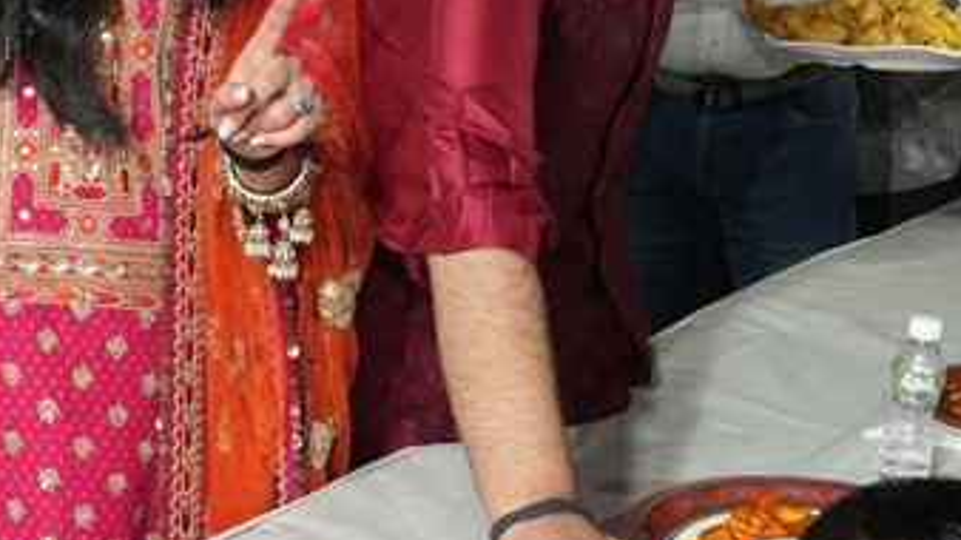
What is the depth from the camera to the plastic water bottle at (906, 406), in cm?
208.2
